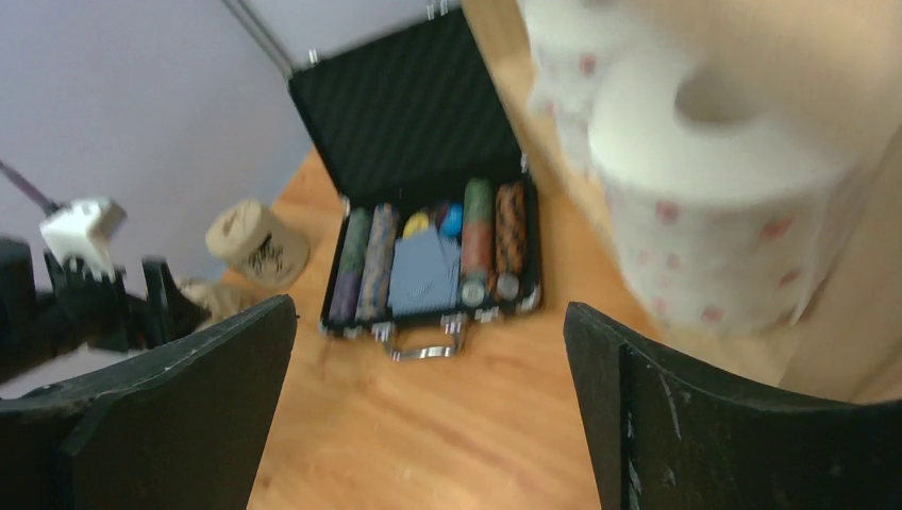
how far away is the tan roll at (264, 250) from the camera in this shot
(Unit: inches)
26.6
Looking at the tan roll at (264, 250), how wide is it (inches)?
3.8
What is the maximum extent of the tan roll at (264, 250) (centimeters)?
14.9
